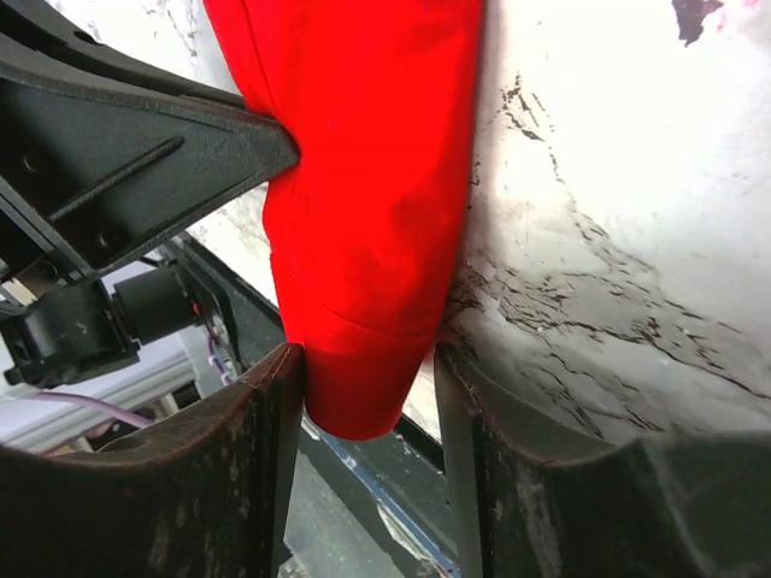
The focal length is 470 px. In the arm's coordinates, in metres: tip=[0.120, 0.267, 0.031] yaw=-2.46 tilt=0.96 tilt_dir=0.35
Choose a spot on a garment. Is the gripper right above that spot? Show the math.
Garment: pixel (368, 81)
Going straight down, the gripper lands at: (370, 354)
Gap right in the image ≈ -0.001 m
Gap up in the image ≈ 0.080 m
Image right, in the arm's axes = (cos(yaw), sin(yaw)) = (cos(-2.46), sin(-2.46)) = (-0.777, -0.630)
Image up, in the arm's axes = (-sin(yaw), cos(yaw)) = (0.630, -0.777)
Move = gap right * image right + gap up * image up = -0.001 * (-0.777, -0.630) + 0.080 * (0.630, -0.777) = (0.051, -0.062) m
New position = tip + move = (0.120, 0.267) + (0.051, -0.062) = (0.171, 0.205) m
Length of the move = sqrt(0.051^2 + (-0.062)^2) = 0.080 m
Lined up (within 0.02 m)? 0.080 >= 0.02, so no
